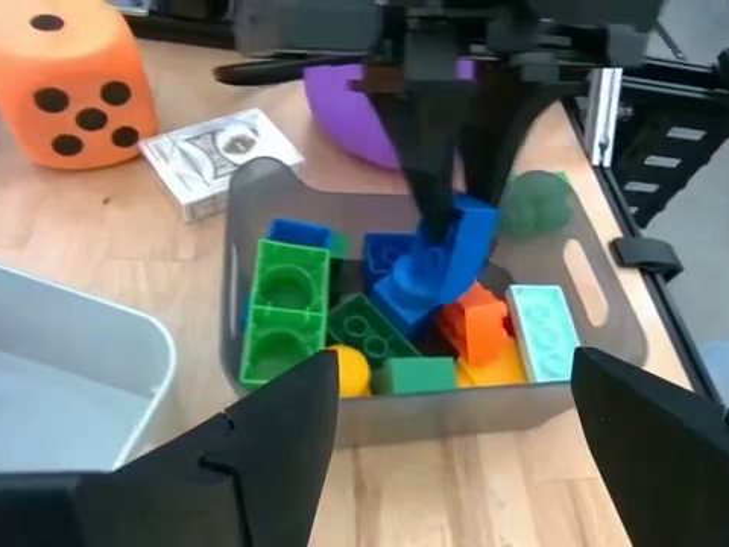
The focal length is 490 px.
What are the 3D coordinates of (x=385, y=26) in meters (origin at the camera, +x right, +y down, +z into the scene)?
(0.007, -0.084, 0.167)

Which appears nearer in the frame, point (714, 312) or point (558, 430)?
point (558, 430)

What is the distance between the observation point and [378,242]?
12.26 inches

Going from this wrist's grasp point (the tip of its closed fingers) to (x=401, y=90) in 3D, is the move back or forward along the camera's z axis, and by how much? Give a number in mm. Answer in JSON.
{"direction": "forward", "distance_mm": 71}

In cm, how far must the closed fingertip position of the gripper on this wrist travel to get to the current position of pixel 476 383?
15.4

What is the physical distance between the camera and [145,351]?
219 mm

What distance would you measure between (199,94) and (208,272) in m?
0.18

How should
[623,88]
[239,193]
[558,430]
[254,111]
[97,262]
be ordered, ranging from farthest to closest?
[623,88]
[254,111]
[97,262]
[558,430]
[239,193]

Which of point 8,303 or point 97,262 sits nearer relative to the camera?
point 8,303

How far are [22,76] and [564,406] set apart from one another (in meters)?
0.34

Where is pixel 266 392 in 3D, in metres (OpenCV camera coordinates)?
(-0.016, 0.020, 0.083)

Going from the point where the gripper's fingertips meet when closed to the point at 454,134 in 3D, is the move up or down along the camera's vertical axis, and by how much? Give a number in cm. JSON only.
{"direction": "up", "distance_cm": 7.7}

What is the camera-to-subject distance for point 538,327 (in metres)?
0.26

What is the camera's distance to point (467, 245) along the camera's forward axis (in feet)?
0.73

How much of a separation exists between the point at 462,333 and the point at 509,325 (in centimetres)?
3.6

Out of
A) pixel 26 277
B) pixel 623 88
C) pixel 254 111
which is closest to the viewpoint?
pixel 26 277

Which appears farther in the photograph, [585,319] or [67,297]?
[585,319]

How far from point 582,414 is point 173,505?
80 mm

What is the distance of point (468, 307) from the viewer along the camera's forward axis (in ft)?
0.81

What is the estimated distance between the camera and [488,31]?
189mm

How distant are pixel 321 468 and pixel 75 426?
8.23 inches

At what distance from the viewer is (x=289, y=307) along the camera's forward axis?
22.8 cm

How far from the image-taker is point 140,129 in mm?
338

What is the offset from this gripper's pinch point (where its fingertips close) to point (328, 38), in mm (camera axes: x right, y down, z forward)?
(-30, -91, 43)

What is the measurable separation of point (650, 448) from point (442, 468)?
0.20 m

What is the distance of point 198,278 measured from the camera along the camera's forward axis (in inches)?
12.16

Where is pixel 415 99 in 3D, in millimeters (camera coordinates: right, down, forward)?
(19, -65, 182)
